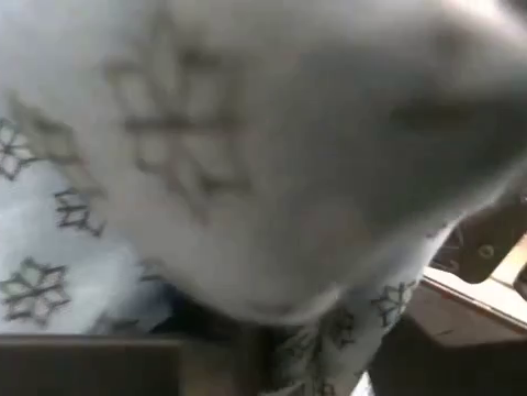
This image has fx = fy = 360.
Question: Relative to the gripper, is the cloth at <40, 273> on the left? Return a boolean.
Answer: True

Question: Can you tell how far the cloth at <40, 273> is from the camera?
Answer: Approximately 6.8 cm.

